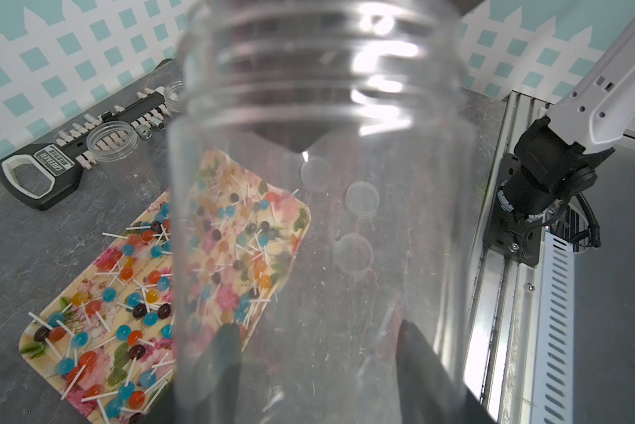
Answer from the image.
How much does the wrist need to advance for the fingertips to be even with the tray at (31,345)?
Approx. 0.134 metres.

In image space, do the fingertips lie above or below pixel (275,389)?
Above.

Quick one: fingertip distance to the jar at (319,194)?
Approx. 0.061 metres.

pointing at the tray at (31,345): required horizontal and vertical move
Left by 0.300 metres, then down by 0.197 metres.

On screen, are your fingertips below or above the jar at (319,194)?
Below.

